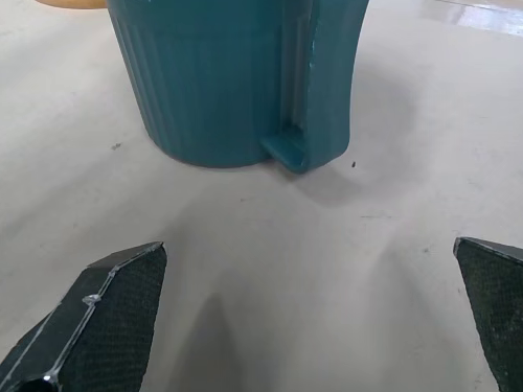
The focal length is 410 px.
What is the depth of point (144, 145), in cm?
16.7
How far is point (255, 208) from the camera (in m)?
0.145
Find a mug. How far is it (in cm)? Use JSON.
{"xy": [236, 56], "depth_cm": 12.2}
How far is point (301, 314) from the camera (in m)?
0.117
